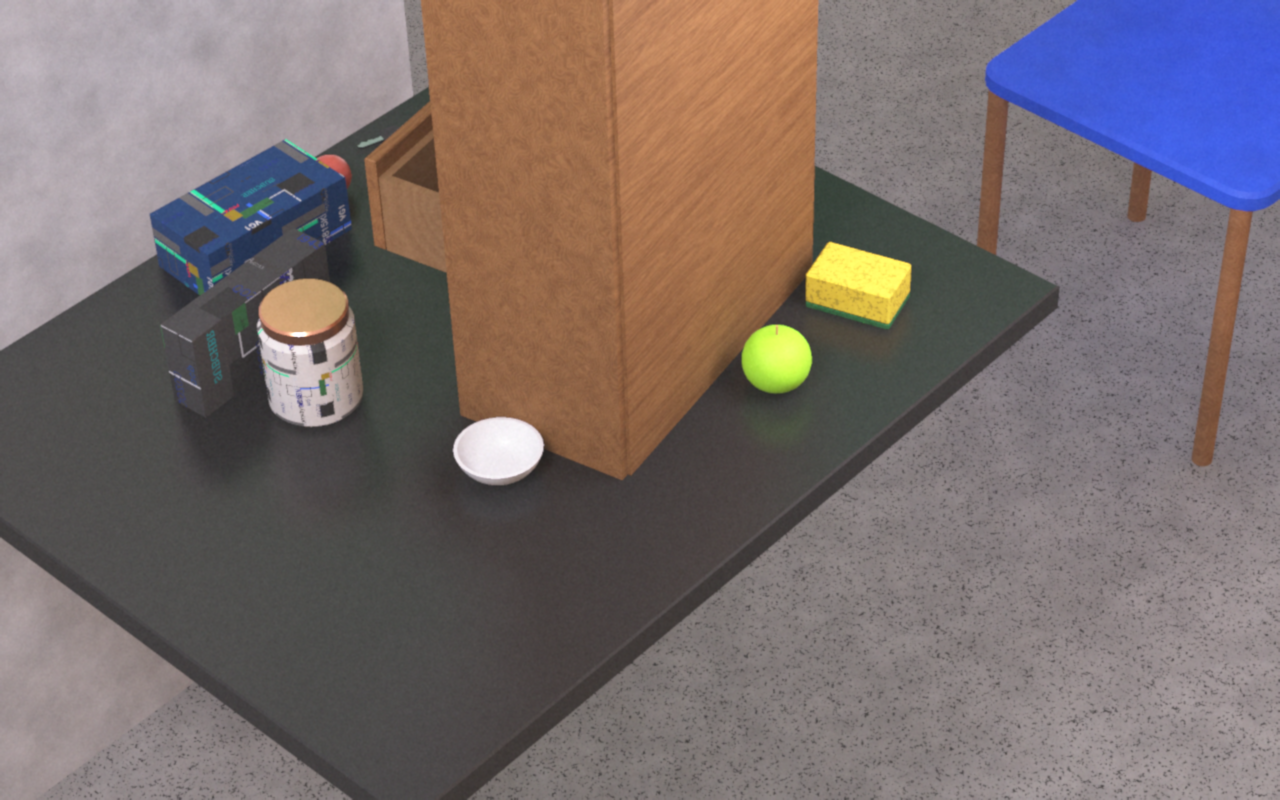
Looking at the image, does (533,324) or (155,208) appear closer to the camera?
(533,324)

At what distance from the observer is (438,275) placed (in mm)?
2528

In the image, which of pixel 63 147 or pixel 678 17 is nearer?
pixel 678 17

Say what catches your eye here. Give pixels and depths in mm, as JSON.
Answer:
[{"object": "bowl", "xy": [498, 450], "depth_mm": 2333}, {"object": "box", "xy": [229, 323], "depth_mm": 2354}]

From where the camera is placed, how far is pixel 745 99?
225.3 centimetres

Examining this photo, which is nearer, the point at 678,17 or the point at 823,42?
the point at 678,17

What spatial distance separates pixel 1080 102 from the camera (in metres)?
3.377

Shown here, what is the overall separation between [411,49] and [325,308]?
81.54 inches

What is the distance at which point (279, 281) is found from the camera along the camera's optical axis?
2.389m

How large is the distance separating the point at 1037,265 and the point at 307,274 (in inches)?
66.85

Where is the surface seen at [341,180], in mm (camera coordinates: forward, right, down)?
(2541, -290, -213)

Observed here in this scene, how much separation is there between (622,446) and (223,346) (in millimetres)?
379

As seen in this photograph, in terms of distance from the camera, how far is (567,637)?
2166 millimetres

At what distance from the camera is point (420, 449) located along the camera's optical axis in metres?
2.343

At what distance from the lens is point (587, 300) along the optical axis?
2.188 metres

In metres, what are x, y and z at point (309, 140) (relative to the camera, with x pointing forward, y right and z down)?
(2.998, -0.378, -0.297)

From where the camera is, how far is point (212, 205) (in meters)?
2.512

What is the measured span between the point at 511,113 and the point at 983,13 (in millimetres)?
2395
